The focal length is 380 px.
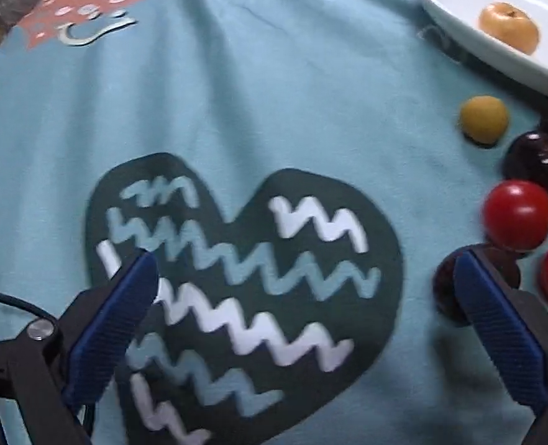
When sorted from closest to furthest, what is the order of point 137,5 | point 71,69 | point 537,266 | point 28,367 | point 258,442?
point 28,367 < point 258,442 < point 537,266 < point 71,69 < point 137,5

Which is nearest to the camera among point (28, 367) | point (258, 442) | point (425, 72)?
point (28, 367)

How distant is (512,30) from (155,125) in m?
0.22

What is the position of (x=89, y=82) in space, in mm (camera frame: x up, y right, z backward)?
(88, -127, -224)

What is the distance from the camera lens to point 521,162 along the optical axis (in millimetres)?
149

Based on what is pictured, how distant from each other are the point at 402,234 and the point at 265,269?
5.9 cm

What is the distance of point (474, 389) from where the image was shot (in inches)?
4.66

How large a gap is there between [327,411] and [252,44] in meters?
0.22

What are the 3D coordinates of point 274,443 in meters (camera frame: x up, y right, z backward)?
(-0.078, -0.001, -0.117)

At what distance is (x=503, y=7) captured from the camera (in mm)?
184

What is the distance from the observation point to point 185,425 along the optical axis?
122 mm

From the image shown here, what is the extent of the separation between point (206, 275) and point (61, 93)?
17.2 cm

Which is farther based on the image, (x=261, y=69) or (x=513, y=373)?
(x=261, y=69)

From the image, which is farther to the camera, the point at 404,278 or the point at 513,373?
the point at 404,278

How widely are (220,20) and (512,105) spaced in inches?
8.39

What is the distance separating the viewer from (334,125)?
0.19m

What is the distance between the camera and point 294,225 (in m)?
0.16

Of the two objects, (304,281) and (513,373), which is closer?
(513,373)

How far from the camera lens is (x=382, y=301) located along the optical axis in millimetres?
141

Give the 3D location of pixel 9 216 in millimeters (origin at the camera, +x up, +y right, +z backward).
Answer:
(-5, -143, -171)

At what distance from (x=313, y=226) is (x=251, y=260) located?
0.03 metres

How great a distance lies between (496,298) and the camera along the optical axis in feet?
0.28

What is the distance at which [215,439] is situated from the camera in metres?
0.12
